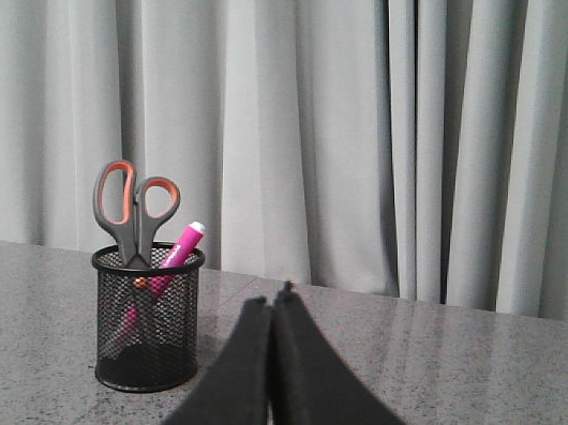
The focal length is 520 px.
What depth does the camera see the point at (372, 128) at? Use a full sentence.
From where the picture was taken, the point at (372, 128) is about 67.6 cm away.
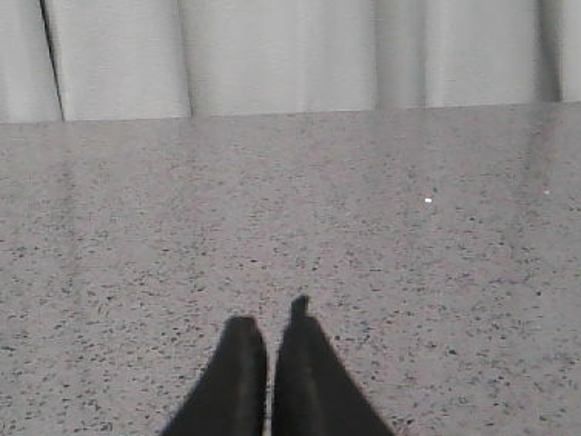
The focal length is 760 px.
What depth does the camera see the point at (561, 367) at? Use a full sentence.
From where the picture was taken, the point at (561, 367) is about 30.1 cm away.
